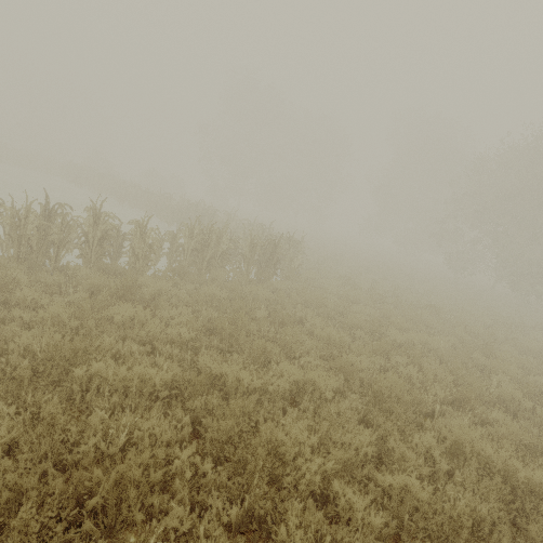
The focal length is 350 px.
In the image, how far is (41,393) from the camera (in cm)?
407

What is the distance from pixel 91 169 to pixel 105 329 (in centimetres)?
3031

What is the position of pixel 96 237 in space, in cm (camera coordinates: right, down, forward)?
(-451, -92, 904)

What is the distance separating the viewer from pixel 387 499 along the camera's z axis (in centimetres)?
397

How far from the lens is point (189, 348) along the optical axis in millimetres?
6494

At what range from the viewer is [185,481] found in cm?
370

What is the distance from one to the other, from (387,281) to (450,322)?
5391 millimetres

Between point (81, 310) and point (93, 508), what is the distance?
3.39 metres

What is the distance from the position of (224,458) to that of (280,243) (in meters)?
9.38

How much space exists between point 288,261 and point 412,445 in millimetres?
9632

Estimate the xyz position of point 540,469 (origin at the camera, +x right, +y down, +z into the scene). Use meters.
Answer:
(3.40, 2.48, 4.51)

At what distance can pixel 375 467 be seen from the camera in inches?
187

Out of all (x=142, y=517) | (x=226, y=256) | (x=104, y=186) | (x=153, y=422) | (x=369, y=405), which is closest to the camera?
(x=142, y=517)

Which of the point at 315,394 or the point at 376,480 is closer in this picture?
the point at 376,480

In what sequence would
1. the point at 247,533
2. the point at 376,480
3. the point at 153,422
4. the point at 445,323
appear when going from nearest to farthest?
1. the point at 247,533
2. the point at 153,422
3. the point at 376,480
4. the point at 445,323

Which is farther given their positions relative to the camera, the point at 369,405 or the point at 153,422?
the point at 369,405

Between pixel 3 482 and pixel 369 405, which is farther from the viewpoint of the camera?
pixel 369 405
